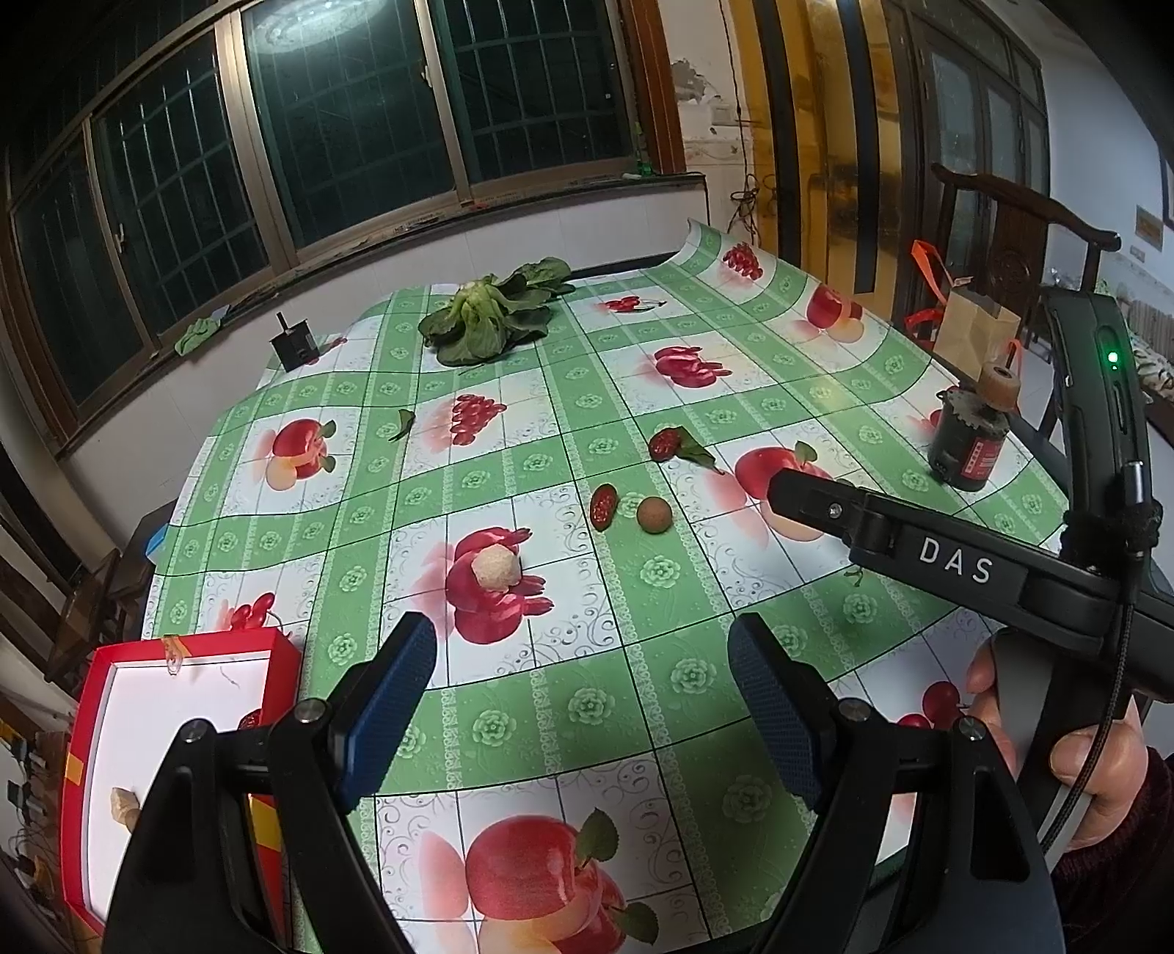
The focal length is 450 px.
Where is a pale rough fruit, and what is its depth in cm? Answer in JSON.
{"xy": [495, 568], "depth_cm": 25.2}
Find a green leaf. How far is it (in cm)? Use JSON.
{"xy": [596, 839], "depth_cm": 15.2}
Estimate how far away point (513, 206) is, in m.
1.135
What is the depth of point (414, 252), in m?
1.131
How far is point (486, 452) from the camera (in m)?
0.363
